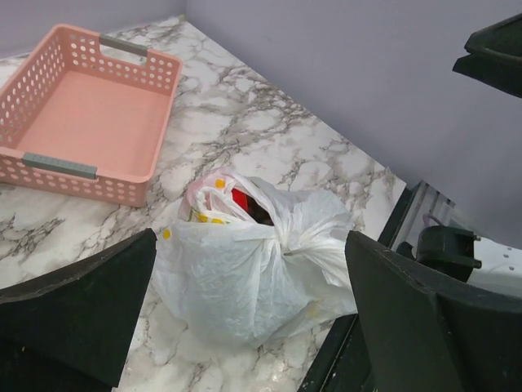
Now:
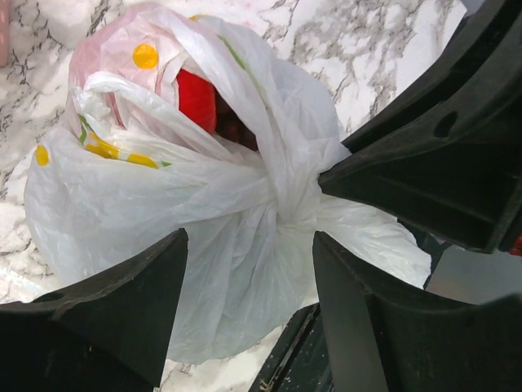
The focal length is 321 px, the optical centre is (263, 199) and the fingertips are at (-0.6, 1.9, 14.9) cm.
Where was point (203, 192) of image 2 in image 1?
[244, 231]
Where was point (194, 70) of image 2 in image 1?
[238, 187]
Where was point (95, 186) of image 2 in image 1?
[196, 234]
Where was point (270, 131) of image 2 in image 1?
[273, 208]
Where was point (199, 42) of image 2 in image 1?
[241, 177]
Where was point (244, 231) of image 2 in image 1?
[265, 252]
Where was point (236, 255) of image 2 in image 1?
[262, 264]
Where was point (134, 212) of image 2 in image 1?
[214, 241]
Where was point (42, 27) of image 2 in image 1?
[160, 192]
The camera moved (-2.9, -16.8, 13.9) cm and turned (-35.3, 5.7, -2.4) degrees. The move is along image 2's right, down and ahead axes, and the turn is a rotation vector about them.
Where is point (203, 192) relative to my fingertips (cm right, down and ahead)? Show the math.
Match in image 1: (244, 231)
Lens distortion: small
Corrected for the turn = (244, 231) rotated by (35.3, -5.7, 2.4) degrees = (209, 14)
Parallax in y = 14 - 192 = -178 px
Pixels from centre = 14 - 199 = -185 px
Depth = (focal length * move down - pixels from centre * move ahead) / parallax = (321 * (-16.8) - (-185) * 13.9) / (-178) = (-5392.8 - (-2571.5)) / (-178) = -2821.3 / (-178) = 15.9 cm
Right of the camera = (x - centre x) * depth / focal length = (203 - 263) * 15.9 / 321 = -3.0 cm
Down from the camera = (y - centre y) * depth / focal length = (192 - 199) * 15.9 / 321 = -0.3 cm
From the fingertips = (right, down, depth) - fingertips = (-3.0, -0.3, 15.9) - (-0.6, 1.9, 14.9) = (-2.4, -2.2, 1.0) cm
Between the fingers? no
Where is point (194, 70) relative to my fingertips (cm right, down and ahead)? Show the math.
Match in image 1: (238, 187)
Lens distortion: small
Corrected for the turn = (238, 187) rotated by (35.3, -5.7, 2.4) degrees = (199, -51)
Parallax in y = -51 - 70 = -121 px
Pixels from centre = -51 - 199 = -250 px
Depth = (focal length * move down - pixels from centre * move ahead) / parallax = (321 * (-16.8) - (-250) * 13.9) / (-121) = (-5392.8 - (-3475)) / (-121) = -1917.8 / (-121) = 15.8 cm
Right of the camera = (x - centre x) * depth / focal length = (194 - 263) * 15.8 / 321 = -3.4 cm
Down from the camera = (y - centre y) * depth / focal length = (70 - 199) * 15.8 / 321 = -6.3 cm
From the fingertips = (right, down, depth) - fingertips = (-3.4, -6.3, 15.8) - (-0.6, 1.9, 14.9) = (-2.8, -8.2, 0.9) cm
Between the fingers? no
